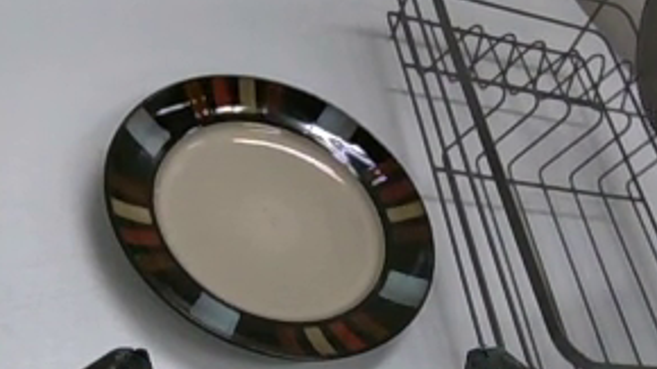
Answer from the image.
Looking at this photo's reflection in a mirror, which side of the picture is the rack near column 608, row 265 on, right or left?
left
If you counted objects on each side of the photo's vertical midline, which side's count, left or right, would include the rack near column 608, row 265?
right
